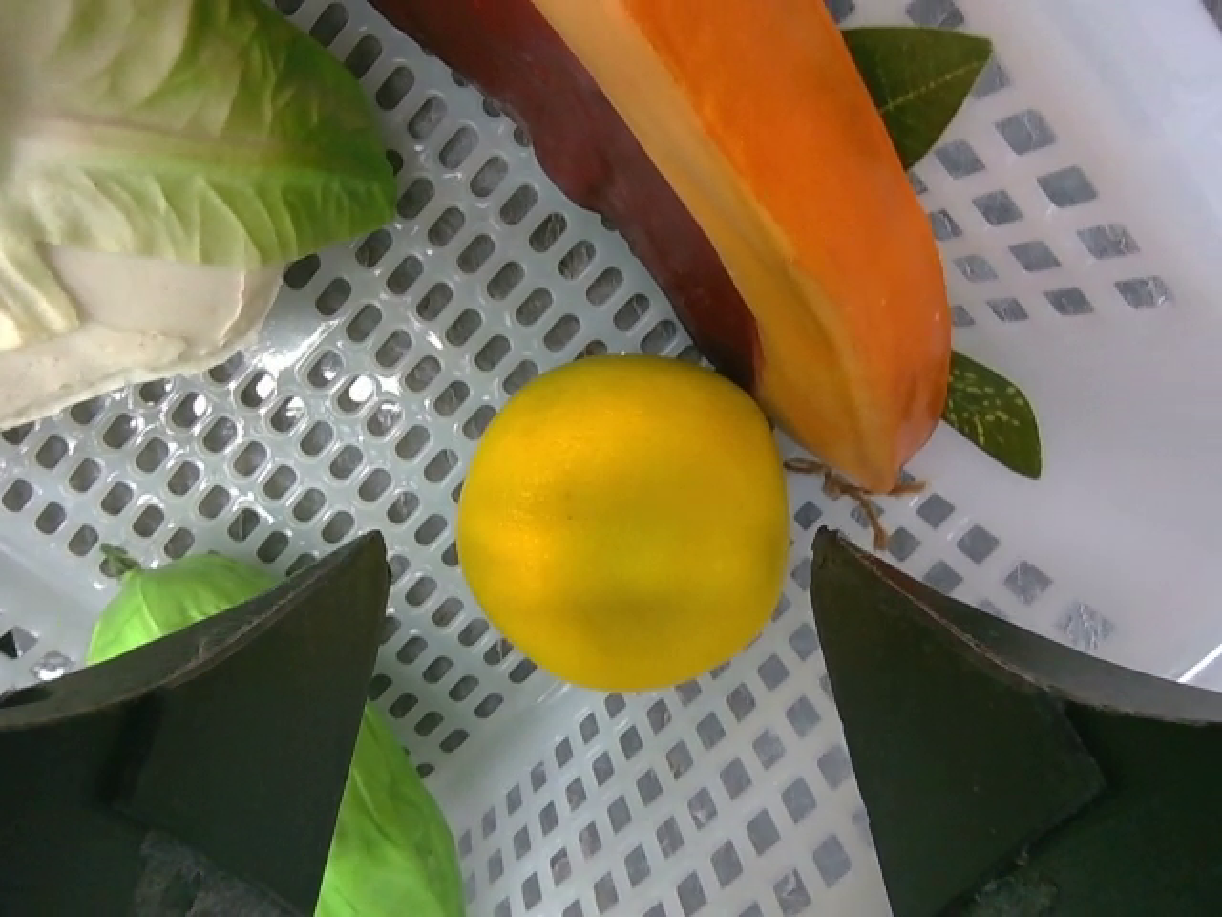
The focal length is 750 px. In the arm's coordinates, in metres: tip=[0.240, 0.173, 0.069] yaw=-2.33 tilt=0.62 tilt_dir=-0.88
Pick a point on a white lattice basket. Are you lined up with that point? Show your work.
White lattice basket: pixel (575, 805)
Where the gripper would land if it went straight down: (597, 564)
Error right in the picture ≈ -0.005 m
Error up in the picture ≈ -0.068 m
Picture right, in the arm's axes = (cos(yaw), sin(yaw)) = (cos(-2.33), sin(-2.33)) = (-0.688, -0.725)
Picture up, in the arm's axes = (-sin(yaw), cos(yaw)) = (0.725, -0.688)
Move = error right · picture right + error up · picture up = -0.005 · (-0.688, -0.725) + (-0.068) · (0.725, -0.688) = (-0.046, 0.050) m
Target = tip + move = (0.240, 0.173) + (-0.046, 0.050) = (0.194, 0.223) m
Distance to move = √((-0.046)² + 0.050²) = 0.068 m
Lined up (within 0.02 m)? 0.068 ≥ 0.02, so no
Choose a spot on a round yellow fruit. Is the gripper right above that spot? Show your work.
Round yellow fruit: pixel (621, 522)
Where the gripper would land if it went straight down: (597, 564)
Error right in the picture ≈ 0.005 m
Error up in the picture ≈ 0.010 m
Picture right, in the arm's axes = (cos(yaw), sin(yaw)) = (cos(-2.33), sin(-2.33)) = (-0.688, -0.725)
Picture up, in the arm's axes = (-sin(yaw), cos(yaw)) = (0.725, -0.688)
Move = error right · picture right + error up · picture up = 0.005 · (-0.688, -0.725) + 0.010 · (0.725, -0.688) = (0.004, -0.011) m
Target = tip + move = (0.240, 0.173) + (0.004, -0.011) = (0.244, 0.162) m
Distance to move = √(0.004² + (-0.011)²) = 0.012 m
Lined up (within 0.02 m)? 0.012 < 0.02, so yes
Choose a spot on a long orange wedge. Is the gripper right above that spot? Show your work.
Long orange wedge: pixel (783, 213)
Where the gripper would land if it went straight down: (597, 564)
Error right in the picture ≈ 0.024 m
Error up in the picture ≈ 0.064 m
Picture right, in the arm's axes = (cos(yaw), sin(yaw)) = (cos(-2.33), sin(-2.33)) = (-0.688, -0.725)
Picture up, in the arm's axes = (-sin(yaw), cos(yaw)) = (0.725, -0.688)
Move = error right · picture right + error up · picture up = 0.024 · (-0.688, -0.725) + 0.064 · (0.725, -0.688) = (0.030, -0.061) m
Target = tip + move = (0.240, 0.173) + (0.030, -0.061) = (0.270, 0.112) m
Distance to move = √(0.030² + (-0.061)²) = 0.068 m
Lined up (within 0.02 m)? 0.068 ≥ 0.02, so no
